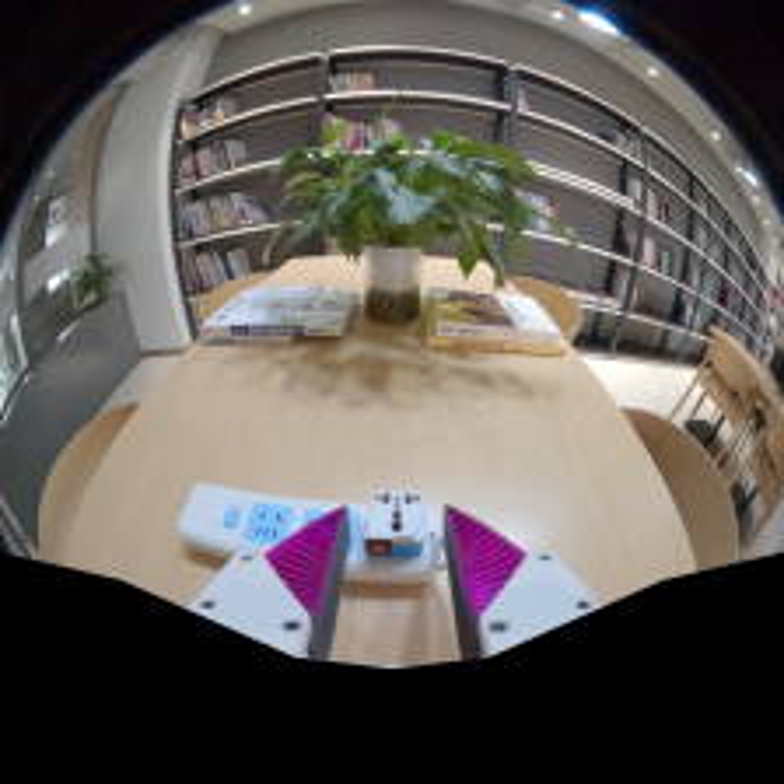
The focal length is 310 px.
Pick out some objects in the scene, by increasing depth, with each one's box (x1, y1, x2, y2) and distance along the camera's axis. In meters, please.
1. white power strip: [178, 483, 444, 584], 0.184 m
2. green potted plant: [262, 108, 574, 322], 0.294 m
3. book: [420, 298, 567, 357], 0.437 m
4. book: [427, 287, 560, 346], 0.455 m
5. book: [200, 287, 357, 343], 0.485 m
6. wooden chair: [200, 273, 270, 322], 0.745 m
7. wooden chair: [511, 276, 584, 343], 0.750 m
8. book: [228, 245, 252, 276], 1.782 m

